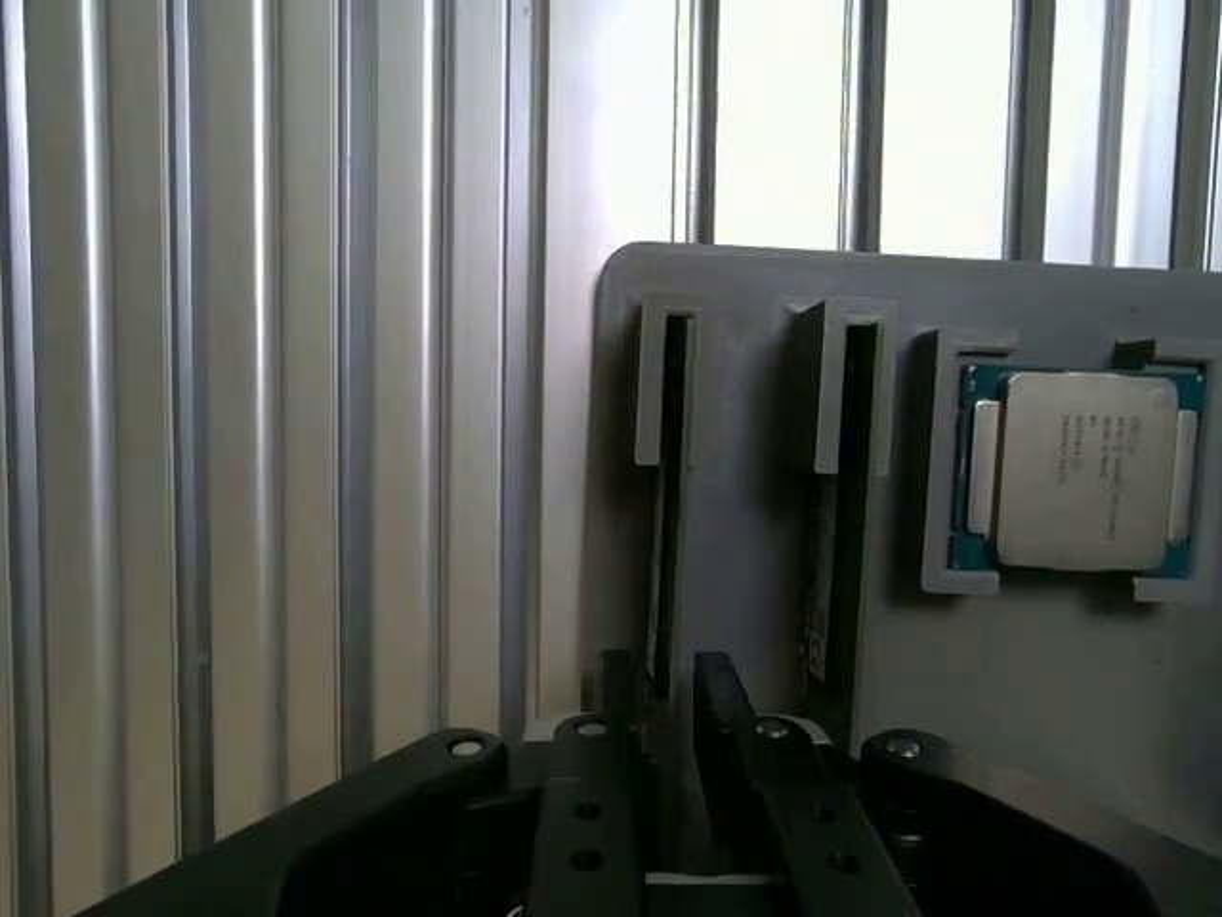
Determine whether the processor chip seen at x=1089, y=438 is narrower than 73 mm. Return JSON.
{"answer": true}
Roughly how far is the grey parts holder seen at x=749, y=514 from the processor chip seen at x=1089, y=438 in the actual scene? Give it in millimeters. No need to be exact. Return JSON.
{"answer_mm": 73}
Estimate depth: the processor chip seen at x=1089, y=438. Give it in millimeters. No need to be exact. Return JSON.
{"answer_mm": 158}
